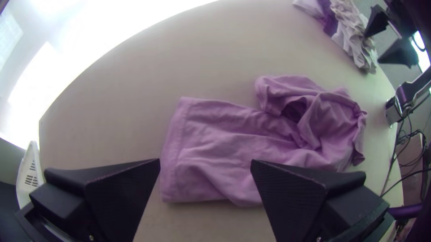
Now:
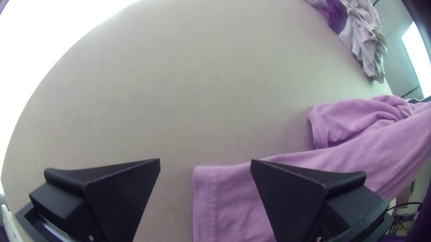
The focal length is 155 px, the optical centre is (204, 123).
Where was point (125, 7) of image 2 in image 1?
[176, 14]
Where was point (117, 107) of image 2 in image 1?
[172, 61]
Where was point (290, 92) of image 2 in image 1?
[274, 63]
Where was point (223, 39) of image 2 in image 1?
[235, 36]
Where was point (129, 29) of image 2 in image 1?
[180, 27]
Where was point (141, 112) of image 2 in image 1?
[186, 64]
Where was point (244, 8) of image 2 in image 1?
[252, 19]
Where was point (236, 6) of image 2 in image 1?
[247, 18]
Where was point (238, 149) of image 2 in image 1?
[237, 84]
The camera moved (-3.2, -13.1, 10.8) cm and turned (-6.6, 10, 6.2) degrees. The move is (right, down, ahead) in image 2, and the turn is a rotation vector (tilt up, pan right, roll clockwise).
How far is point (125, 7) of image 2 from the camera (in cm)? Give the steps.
Same point in image 1: (176, 14)
Lens distortion: too large to triangulate
Depth by eye ≈ 20.1 cm
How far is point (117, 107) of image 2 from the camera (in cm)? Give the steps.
Same point in image 1: (172, 61)
Lens distortion: too large to triangulate
Depth by eye ≈ 15.5 cm
